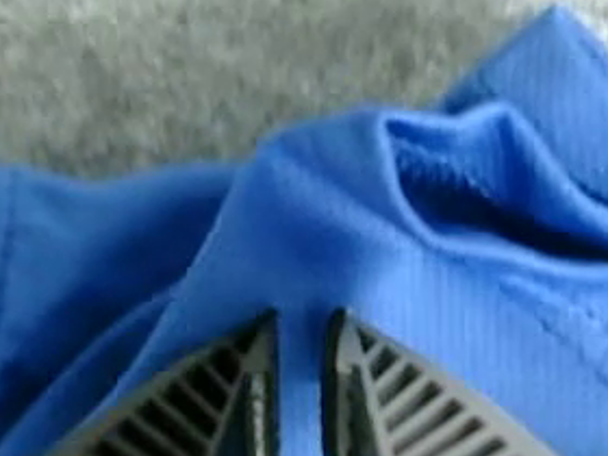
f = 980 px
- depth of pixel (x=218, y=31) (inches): 6.1
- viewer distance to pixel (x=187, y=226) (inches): 5.7
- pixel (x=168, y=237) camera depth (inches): 5.7
